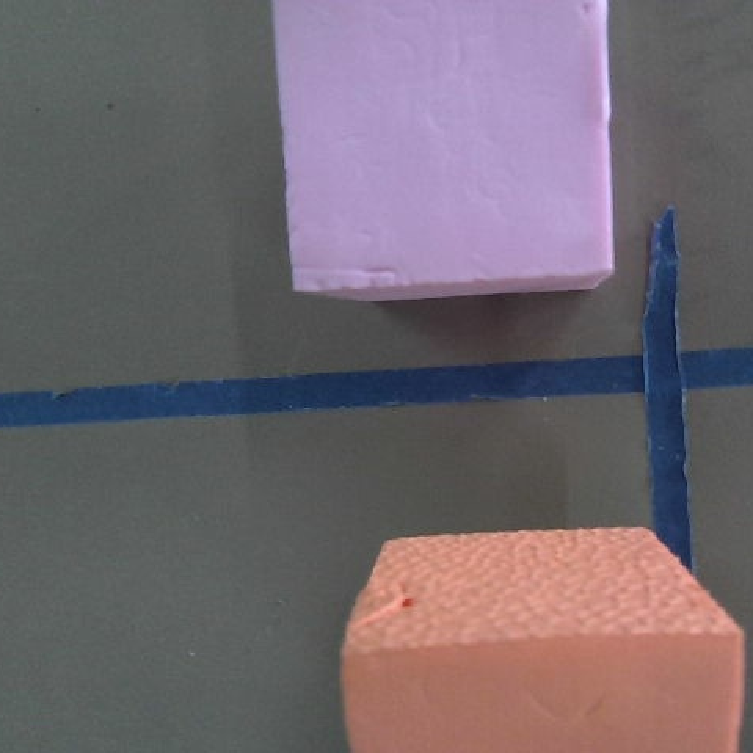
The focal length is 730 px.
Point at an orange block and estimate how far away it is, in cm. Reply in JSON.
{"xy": [527, 642], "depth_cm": 9.5}
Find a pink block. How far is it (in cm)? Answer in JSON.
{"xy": [446, 124], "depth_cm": 13.1}
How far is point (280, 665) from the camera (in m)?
0.203
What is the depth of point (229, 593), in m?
0.203
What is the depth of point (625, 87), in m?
0.185
